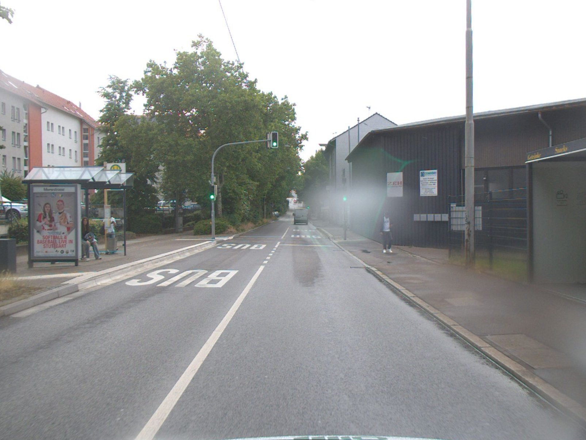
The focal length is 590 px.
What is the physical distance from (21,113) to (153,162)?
30.5 metres

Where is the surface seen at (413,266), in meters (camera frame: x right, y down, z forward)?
(3.60, 1.32, 17.62)

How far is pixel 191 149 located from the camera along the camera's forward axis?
43.1 metres

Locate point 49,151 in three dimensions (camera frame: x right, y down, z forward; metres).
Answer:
(-31.66, -8.43, 77.77)

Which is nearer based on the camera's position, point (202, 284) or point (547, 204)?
point (547, 204)

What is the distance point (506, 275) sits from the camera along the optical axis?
13100 millimetres

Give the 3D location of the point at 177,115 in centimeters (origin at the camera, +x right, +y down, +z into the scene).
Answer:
(-863, -743, 4449)

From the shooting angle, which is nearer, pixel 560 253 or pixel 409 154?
pixel 560 253

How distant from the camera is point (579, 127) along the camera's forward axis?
24.0 meters

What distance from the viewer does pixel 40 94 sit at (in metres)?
80.3

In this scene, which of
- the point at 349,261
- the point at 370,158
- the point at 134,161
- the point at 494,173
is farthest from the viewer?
the point at 134,161

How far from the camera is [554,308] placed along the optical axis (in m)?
9.02

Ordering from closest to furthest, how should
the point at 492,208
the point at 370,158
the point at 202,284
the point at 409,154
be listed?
1. the point at 202,284
2. the point at 492,208
3. the point at 409,154
4. the point at 370,158

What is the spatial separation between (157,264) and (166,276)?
3.62m

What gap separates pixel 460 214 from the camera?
59.8 ft

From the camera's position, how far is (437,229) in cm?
2884

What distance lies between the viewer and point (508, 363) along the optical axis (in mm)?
6097

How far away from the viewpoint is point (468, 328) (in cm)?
803

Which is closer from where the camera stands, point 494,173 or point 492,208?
point 492,208

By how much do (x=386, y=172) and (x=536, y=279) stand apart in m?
19.6

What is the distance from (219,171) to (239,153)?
3.32m

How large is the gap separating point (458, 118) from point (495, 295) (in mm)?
17578

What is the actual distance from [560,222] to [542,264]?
88 cm
